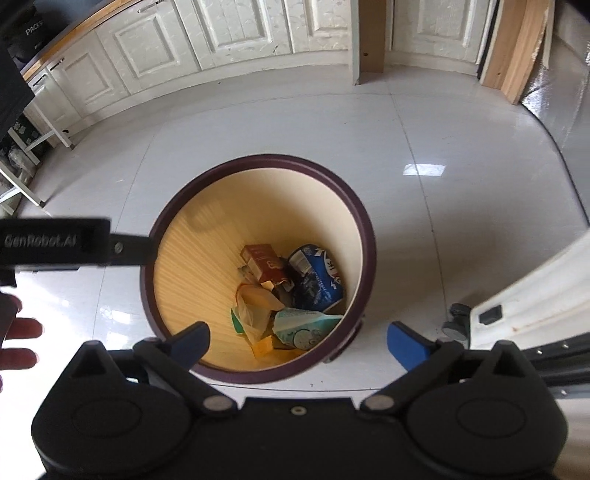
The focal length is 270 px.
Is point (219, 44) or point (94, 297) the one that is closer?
point (94, 297)

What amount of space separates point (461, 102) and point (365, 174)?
48.9cm

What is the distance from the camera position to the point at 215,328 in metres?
0.37

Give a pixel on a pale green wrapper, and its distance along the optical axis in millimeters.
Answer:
[301, 325], 342 millimeters

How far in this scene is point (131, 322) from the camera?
0.51m

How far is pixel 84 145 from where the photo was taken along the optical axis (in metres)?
0.87

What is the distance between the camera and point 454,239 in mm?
497

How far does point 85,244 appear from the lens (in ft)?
0.32

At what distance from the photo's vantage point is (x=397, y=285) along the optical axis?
1.568 feet

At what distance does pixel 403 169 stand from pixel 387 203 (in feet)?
0.36

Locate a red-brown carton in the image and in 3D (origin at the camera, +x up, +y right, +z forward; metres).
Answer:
[264,260], at (-0.006, -0.055, 0.411)

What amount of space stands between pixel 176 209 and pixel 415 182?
0.49m

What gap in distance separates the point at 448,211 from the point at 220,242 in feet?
1.51

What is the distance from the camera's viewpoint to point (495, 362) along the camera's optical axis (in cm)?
6.7

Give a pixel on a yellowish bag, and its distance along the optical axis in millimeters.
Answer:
(254, 312), 405 millimeters

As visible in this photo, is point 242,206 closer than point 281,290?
Yes

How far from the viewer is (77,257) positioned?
0.09 m

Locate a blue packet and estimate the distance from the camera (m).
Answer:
(318, 282), 0.387 m

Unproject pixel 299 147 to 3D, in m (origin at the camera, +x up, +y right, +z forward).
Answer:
(0.267, -0.005, 0.640)

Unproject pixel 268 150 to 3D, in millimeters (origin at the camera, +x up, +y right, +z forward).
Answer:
(265, -82, 650)

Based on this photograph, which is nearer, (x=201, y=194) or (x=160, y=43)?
(x=201, y=194)
